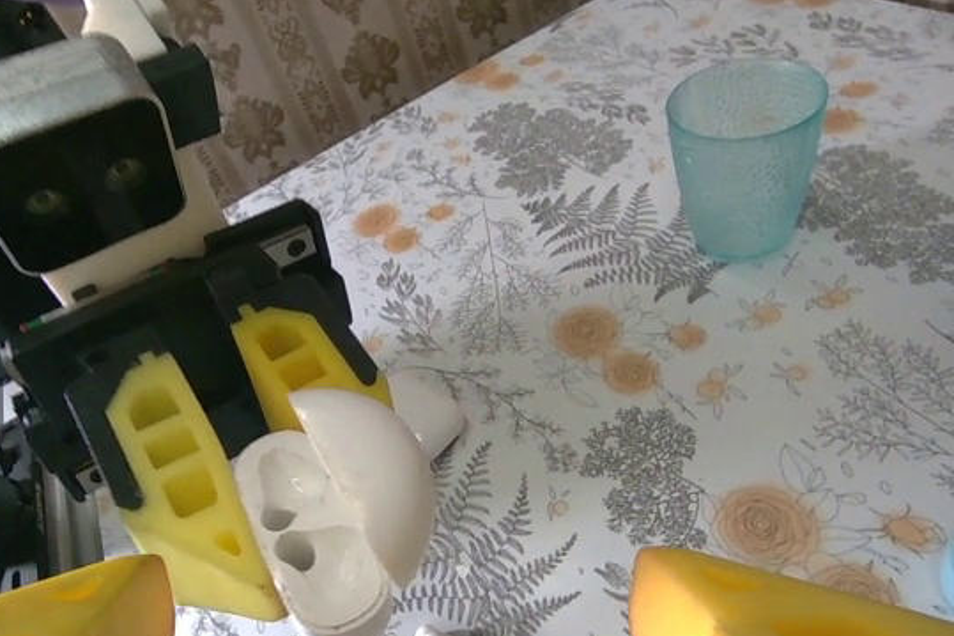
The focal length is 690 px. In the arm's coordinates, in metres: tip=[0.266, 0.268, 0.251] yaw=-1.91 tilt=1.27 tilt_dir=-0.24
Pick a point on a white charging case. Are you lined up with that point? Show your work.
White charging case: pixel (338, 495)
Where the gripper would land if lowered straight down: below the picture
Offset right in the picture ≈ -0.021 m
Offset up in the picture ≈ 0.034 m
Picture right, in the arm's axes = (cos(yaw), sin(yaw)) = (cos(-1.91), sin(-1.91)) = (-0.333, -0.943)
Picture up, in the arm's axes = (-sin(yaw), cos(yaw)) = (0.943, -0.333)
Move = offset right × picture right + offset up × picture up = -0.021 × (-0.333, -0.943) + 0.034 × (0.943, -0.333) = (0.039, 0.008) m
Target = tip + move = (0.266, 0.268) + (0.039, 0.008) = (0.305, 0.276) m
Length of the move = √(0.039² + 0.008²) = 0.040 m
Lined up (within 0.02 m)? 0.040 ≥ 0.02, so no
